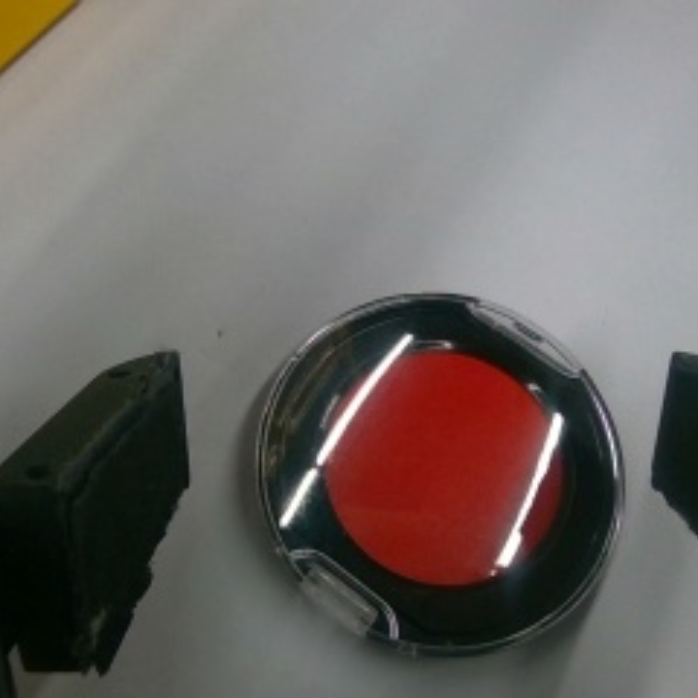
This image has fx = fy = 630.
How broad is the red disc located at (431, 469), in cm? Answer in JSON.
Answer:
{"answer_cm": 3.7}
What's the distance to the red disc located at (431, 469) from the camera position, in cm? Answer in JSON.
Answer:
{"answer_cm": 10.7}
